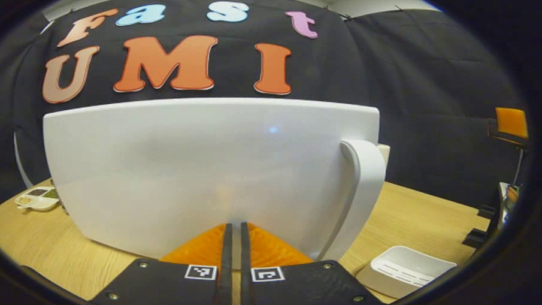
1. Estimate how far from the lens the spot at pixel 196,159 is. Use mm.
I'd estimate 142 mm.
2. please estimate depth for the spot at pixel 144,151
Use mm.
Looks like 131 mm.
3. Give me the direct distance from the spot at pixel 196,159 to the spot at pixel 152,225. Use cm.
Looks like 10.1 cm.
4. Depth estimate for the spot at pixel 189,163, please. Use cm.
14.2 cm from the camera.
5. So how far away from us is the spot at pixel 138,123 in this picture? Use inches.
4.8 in, roughly.
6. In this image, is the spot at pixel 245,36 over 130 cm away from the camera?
No
